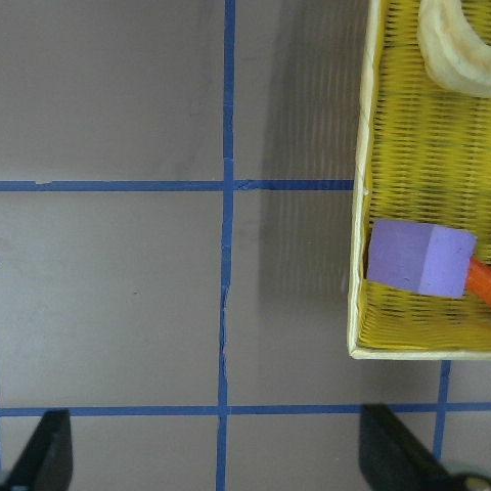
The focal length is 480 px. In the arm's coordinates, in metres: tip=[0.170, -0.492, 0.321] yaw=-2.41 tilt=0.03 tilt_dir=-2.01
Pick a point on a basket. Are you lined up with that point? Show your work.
Basket: pixel (431, 140)
Going straight down, the gripper lands at: (183, 275)
Gap right in the image ≈ 0.239 m
Gap up in the image ≈ 0.127 m
Image right, in the arm's axes = (cos(yaw), sin(yaw)) = (cos(-2.41), sin(-2.41)) = (-0.744, -0.668)
Image up, in the arm's axes = (-sin(yaw), cos(yaw)) = (0.668, -0.744)
Move = gap right · image right + gap up · image up = 0.239 · (-0.744, -0.668) + 0.127 · (0.668, -0.744) = (-0.093, -0.254) m
New position = tip + move = (0.170, -0.492) + (-0.093, -0.254) = (0.077, -0.746) m
Length of the move = √((-0.093)² + (-0.254)²) = 0.270 m
Lined up (within 0.02 m)? 0.270 ≥ 0.02, so no
